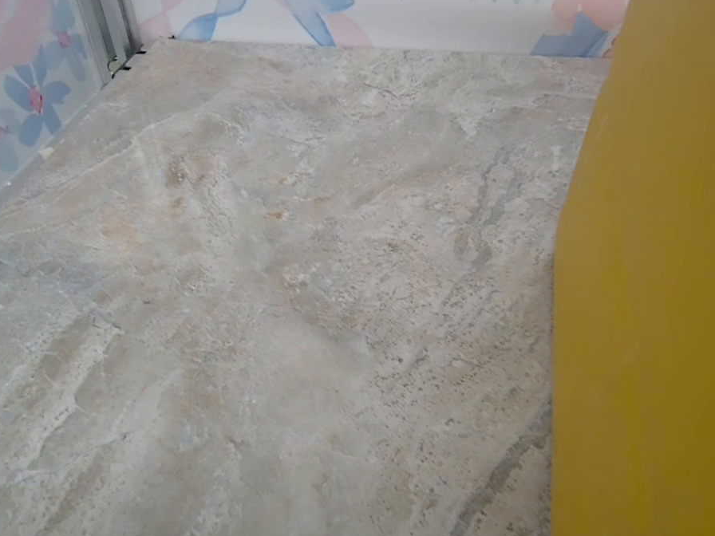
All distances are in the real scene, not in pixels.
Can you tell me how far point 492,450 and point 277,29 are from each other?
377 mm

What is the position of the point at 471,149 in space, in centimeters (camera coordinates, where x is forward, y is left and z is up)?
(31.6, -6.5, 6.4)

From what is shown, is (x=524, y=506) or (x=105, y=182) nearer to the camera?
(x=524, y=506)

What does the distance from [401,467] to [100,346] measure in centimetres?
13.4

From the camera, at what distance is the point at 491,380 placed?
209 millimetres

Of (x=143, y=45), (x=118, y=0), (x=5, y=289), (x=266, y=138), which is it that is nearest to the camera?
(x=5, y=289)

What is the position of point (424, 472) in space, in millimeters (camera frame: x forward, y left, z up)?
(184, -22, -65)

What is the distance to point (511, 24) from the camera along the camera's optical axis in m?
0.428

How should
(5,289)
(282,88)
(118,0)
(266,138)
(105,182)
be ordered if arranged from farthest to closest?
(118,0), (282,88), (266,138), (105,182), (5,289)

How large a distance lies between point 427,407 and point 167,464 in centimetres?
9.6

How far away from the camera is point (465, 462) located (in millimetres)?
187

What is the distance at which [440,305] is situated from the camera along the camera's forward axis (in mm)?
235

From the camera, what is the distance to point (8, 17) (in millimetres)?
347

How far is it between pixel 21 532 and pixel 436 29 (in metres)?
0.412

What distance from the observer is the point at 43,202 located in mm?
292

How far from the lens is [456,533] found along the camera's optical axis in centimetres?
17.1

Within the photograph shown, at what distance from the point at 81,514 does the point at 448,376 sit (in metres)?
0.138

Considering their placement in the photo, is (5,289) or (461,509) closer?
(461,509)

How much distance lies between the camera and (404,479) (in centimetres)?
18.2

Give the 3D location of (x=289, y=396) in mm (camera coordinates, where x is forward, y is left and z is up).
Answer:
(204, 27, -46)

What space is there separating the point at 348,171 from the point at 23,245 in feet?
0.579

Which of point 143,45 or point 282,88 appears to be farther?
point 143,45

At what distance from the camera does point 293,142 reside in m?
0.324
